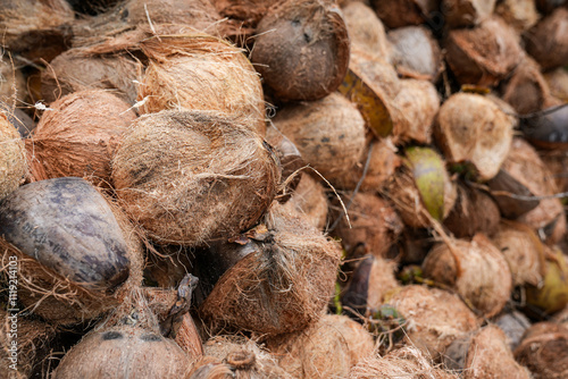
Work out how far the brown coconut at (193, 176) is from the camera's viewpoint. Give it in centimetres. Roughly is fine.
56 cm
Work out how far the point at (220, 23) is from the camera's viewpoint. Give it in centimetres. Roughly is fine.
73 cm
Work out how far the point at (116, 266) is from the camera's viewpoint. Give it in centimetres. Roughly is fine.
52 cm
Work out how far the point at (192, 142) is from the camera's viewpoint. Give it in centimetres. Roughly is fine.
57 cm
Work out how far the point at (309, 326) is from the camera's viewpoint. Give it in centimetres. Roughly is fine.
65 cm
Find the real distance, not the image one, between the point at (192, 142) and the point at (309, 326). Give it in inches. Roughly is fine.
8 in
